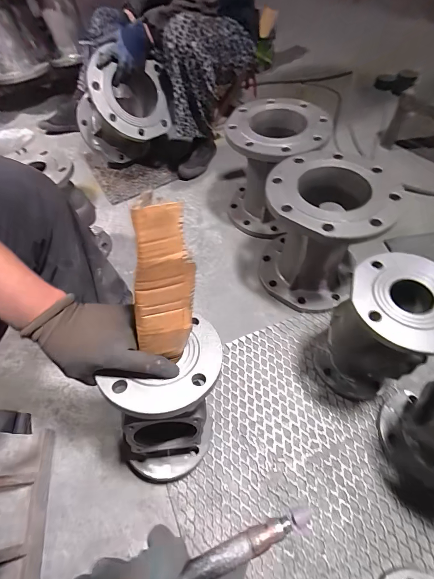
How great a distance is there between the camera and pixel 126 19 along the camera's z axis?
3.690 feet

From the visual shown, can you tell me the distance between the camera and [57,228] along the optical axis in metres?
0.463

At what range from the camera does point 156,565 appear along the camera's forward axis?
185 mm

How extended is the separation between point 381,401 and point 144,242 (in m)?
0.627

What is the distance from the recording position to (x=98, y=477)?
615 mm

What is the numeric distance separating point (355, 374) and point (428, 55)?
1.227 meters

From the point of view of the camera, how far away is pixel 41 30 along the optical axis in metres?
1.722

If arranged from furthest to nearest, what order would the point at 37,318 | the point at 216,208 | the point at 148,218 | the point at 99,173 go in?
the point at 99,173, the point at 216,208, the point at 37,318, the point at 148,218

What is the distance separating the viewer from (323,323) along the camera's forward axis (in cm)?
76.4

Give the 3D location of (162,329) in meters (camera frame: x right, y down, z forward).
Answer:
(-0.070, 0.052, 0.374)

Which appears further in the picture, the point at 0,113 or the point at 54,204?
the point at 0,113

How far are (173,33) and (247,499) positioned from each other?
46.55 inches

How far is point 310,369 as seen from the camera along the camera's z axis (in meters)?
0.711

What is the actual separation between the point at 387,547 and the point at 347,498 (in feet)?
0.296

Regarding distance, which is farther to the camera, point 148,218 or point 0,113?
point 0,113

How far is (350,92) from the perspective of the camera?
4.129 feet

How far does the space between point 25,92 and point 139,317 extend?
1.677m

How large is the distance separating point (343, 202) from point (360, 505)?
2.093ft

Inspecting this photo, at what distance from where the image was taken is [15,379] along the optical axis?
735 mm

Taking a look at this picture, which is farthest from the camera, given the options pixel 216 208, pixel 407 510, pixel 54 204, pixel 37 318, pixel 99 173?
pixel 99 173

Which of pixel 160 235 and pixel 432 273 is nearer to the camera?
pixel 160 235

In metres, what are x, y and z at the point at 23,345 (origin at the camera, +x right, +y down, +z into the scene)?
(-0.519, 0.149, 0.776)

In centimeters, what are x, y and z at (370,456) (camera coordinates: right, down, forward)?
(31.5, 34.3, 59.6)
